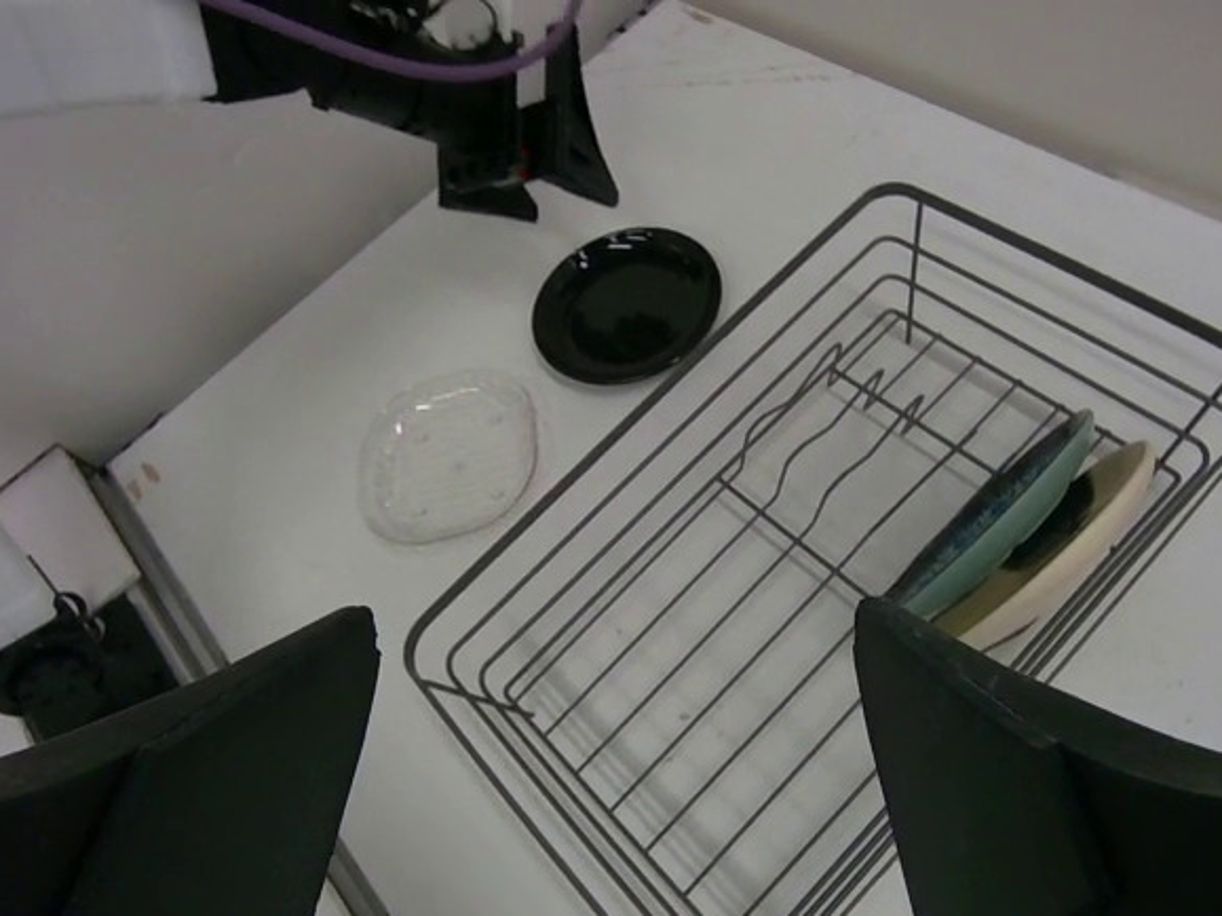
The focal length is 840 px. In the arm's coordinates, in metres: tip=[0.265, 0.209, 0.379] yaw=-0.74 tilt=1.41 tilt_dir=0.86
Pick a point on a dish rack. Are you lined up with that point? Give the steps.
Dish rack: pixel (636, 663)
Going straight down, the gripper lands at: (787, 872)
Gap right in the image: about -0.082 m
Gap up in the image: about 0.125 m
Image right, in the arm's axes = (cos(yaw), sin(yaw)) = (cos(-0.74), sin(-0.74)) = (0.738, -0.674)
Image up, in the arm's axes = (-sin(yaw), cos(yaw)) = (0.674, 0.738)
Move = gap right * image right + gap up * image up = -0.082 * (0.738, -0.674) + 0.125 * (0.674, 0.738) = (0.024, 0.148) m
Goal = tip + move = (0.265, 0.209) + (0.024, 0.148) = (0.289, 0.357) m
Length of the move = sqrt(0.024^2 + 0.148^2) = 0.150 m
Lined up (within 0.02 m)? 0.150 >= 0.02, so no
